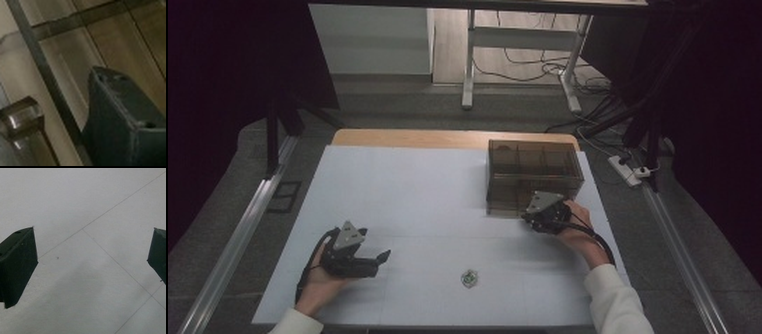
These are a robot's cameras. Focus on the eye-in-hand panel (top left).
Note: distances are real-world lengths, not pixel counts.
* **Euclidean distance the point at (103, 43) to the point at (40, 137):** 0.064 meters
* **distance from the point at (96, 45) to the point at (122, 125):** 0.071 meters
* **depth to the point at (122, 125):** 0.079 meters
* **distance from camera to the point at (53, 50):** 0.132 meters
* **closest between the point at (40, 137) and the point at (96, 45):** The point at (40, 137)
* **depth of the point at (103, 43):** 0.149 meters
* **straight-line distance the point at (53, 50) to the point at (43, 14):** 0.014 meters
